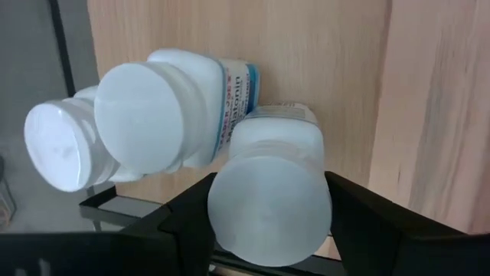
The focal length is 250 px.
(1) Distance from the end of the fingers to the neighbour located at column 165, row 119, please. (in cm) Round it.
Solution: 5 centimeters.
